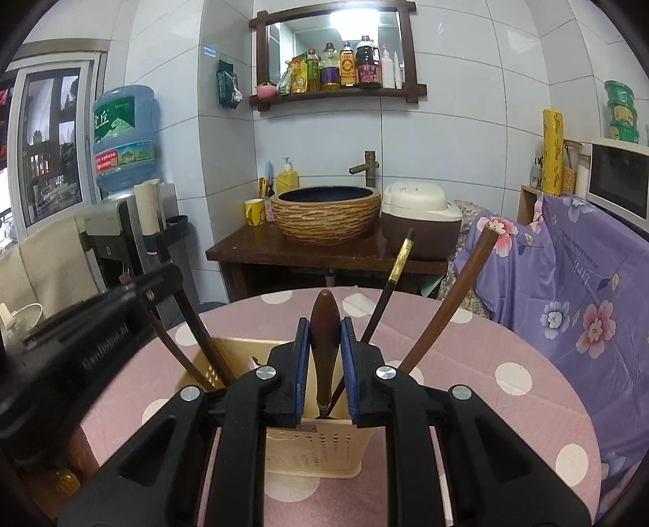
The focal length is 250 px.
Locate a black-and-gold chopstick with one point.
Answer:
[400, 260]

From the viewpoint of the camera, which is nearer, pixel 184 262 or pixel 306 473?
pixel 306 473

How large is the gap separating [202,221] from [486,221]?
958mm

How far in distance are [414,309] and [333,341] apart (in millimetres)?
386

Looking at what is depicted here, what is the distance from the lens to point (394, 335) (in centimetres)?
39.8

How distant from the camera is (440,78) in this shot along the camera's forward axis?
2.503ft

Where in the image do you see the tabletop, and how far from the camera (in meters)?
(507, 377), 0.273 meters

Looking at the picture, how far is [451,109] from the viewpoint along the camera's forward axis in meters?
0.814

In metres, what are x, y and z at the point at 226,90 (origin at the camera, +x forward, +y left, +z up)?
(0.721, 0.366, 0.642)

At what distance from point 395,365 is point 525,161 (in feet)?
3.711

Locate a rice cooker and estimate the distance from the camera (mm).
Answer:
[419, 218], 583 mm

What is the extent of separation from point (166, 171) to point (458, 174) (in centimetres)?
120.7

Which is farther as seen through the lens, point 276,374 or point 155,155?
point 155,155

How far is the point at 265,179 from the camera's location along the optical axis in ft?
3.518

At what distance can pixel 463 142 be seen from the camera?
0.866 metres

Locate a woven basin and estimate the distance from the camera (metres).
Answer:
[326,214], 0.703 metres

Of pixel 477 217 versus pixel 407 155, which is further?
pixel 407 155

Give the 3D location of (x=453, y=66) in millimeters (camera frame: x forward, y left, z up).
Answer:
(718, -553, 841)

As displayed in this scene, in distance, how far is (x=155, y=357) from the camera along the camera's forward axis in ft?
1.136

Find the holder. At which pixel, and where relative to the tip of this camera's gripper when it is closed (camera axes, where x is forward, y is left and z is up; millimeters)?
[316,450], offset (21, 8, -107)

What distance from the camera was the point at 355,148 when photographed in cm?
99.1

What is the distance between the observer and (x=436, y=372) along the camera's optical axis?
1.032ft
